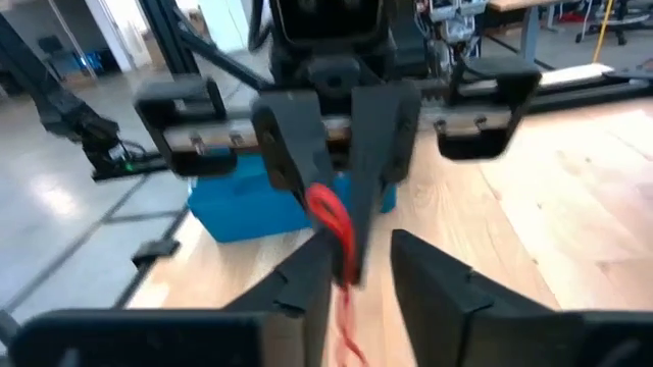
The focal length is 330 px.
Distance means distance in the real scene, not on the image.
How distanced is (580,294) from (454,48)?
1993mm

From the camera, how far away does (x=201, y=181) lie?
0.417 m

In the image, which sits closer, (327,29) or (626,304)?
(327,29)

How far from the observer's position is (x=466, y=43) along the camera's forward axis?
1887 mm

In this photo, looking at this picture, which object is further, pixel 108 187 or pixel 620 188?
pixel 108 187

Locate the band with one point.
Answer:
[332, 219]

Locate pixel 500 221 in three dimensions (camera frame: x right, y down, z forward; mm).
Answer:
(181, 38, 346)

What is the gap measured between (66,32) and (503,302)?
601.1cm

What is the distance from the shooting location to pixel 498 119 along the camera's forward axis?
0.162m

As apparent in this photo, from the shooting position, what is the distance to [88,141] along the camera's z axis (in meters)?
0.594

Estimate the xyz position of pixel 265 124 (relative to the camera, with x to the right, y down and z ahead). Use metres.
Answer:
(-0.028, -0.027, 0.146)

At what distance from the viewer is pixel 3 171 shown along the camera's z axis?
10.869ft

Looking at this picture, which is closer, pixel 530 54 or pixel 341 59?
pixel 341 59

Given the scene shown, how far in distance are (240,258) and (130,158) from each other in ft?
1.400

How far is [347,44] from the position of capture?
0.161 metres

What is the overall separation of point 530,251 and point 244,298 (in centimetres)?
32.0

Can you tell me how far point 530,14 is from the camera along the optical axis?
2.077 m

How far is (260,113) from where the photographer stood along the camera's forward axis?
14.3 cm
